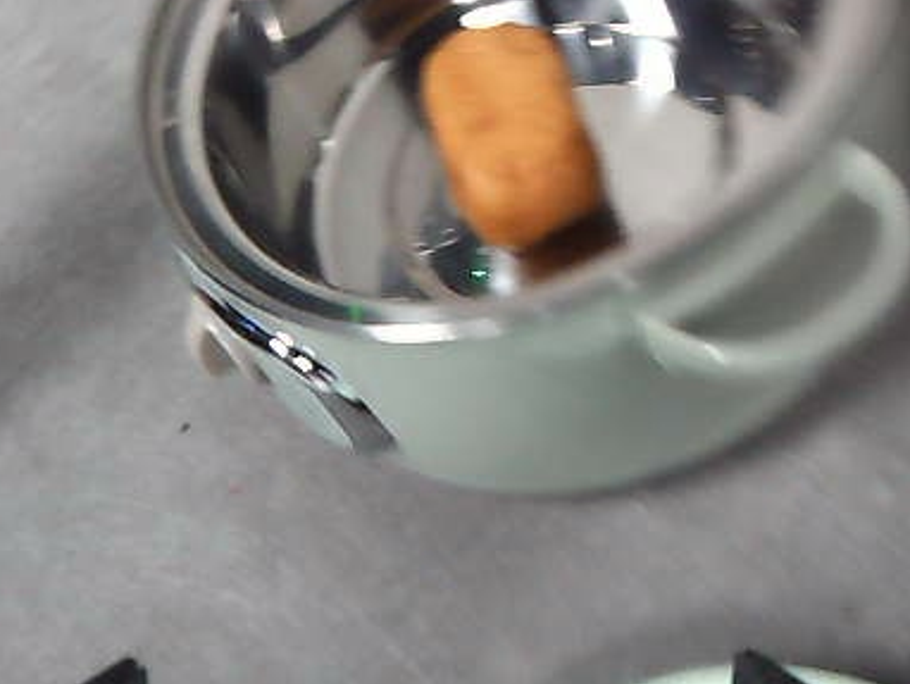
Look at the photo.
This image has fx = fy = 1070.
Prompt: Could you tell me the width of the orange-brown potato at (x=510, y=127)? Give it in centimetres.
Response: 4.7 centimetres

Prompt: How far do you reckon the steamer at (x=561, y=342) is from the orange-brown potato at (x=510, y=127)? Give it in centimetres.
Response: 10.1 centimetres

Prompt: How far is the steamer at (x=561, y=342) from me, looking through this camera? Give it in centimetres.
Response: 27.6 centimetres

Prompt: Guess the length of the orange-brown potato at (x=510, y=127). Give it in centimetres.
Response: 7.9 centimetres

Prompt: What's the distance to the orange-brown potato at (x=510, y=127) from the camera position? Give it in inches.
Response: 13.6 inches

